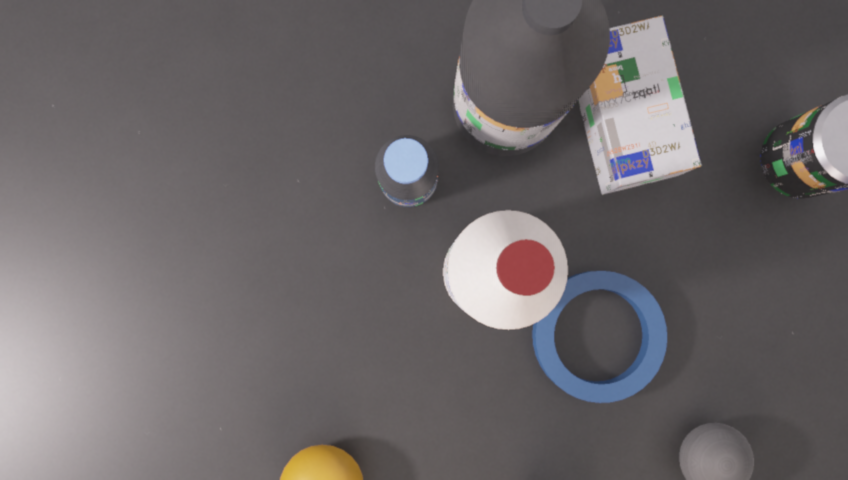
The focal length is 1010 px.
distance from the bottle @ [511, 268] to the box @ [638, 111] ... 0.278 m
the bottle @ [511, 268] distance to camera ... 0.533 m
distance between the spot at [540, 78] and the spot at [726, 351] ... 0.360 m
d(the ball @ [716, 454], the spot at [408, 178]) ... 0.321 m
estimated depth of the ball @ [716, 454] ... 0.774 m
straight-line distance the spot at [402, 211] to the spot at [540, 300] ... 0.242 m
